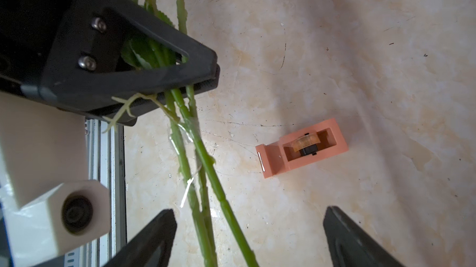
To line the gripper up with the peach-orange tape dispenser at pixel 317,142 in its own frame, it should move 92 mm right and 41 mm down.
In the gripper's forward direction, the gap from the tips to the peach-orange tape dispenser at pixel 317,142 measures 142 mm.
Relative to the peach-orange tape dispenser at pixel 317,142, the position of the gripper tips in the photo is lower.
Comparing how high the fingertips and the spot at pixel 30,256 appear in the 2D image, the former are higher.
